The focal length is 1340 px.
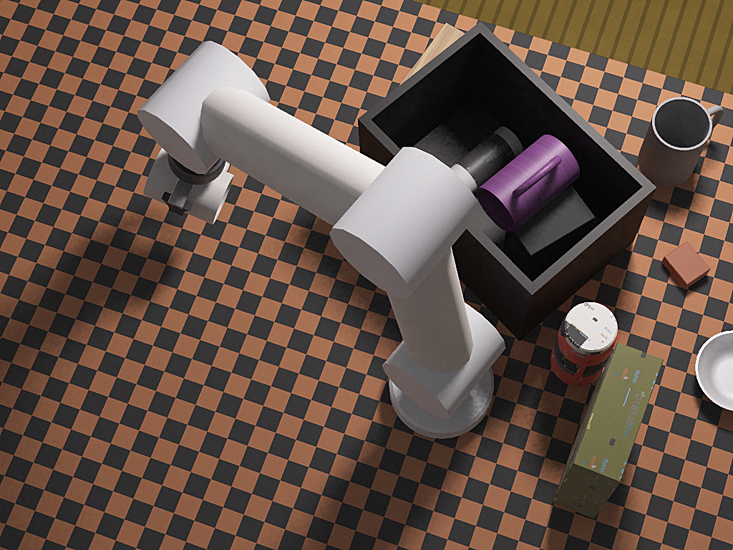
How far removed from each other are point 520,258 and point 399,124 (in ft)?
0.743

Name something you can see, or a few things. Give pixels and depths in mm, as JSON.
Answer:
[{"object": "bottle", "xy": [488, 158], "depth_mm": 1715}, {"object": "block", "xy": [686, 265], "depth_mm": 1686}]

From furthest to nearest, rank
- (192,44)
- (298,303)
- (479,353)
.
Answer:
(192,44), (298,303), (479,353)

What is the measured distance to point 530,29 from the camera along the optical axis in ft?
9.332

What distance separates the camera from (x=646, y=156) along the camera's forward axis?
5.625 ft

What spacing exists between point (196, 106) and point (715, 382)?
0.726m

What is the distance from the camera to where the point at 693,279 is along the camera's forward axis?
1.679 metres

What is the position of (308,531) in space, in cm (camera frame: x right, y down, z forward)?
(-7.0, 30.6, 159.9)

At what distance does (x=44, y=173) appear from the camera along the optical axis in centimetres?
177.5

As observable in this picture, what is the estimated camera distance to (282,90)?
1.810m

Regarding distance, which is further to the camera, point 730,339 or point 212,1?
point 212,1

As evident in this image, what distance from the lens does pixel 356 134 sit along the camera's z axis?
178.4 centimetres

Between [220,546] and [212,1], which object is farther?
[212,1]

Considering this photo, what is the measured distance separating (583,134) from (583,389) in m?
0.313

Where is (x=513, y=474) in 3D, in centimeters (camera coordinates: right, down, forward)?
(17.7, 24.0, 161.7)

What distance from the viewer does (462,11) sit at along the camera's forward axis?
2863 millimetres

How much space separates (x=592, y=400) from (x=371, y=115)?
42.5 cm

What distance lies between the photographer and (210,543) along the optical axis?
1.597 metres
